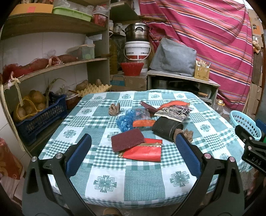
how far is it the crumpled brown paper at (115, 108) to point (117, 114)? ~3.0 centimeters.
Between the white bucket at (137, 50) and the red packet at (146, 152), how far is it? ~105.2 centimeters.
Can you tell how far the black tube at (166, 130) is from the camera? ~26.3 centimeters.
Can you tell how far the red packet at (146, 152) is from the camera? ~21.6 centimeters.
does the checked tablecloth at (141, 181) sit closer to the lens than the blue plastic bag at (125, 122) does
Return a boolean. True
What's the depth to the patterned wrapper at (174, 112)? ~30.7 centimeters.
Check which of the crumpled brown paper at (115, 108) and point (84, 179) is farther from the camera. The crumpled brown paper at (115, 108).
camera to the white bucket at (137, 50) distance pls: ~99.8 centimeters.
